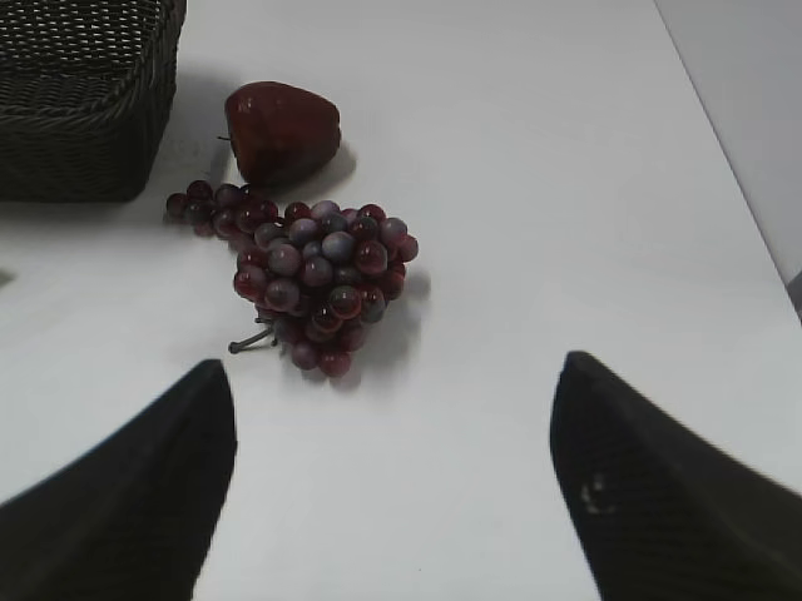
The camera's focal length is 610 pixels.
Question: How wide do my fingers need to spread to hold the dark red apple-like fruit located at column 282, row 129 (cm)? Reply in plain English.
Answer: In reality, the dark red apple-like fruit located at column 282, row 129 is 8.2 cm wide.

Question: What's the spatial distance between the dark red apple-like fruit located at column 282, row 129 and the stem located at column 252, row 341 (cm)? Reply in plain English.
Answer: The distance separating the dark red apple-like fruit located at column 282, row 129 and the stem located at column 252, row 341 is roughly 15.2 cm.

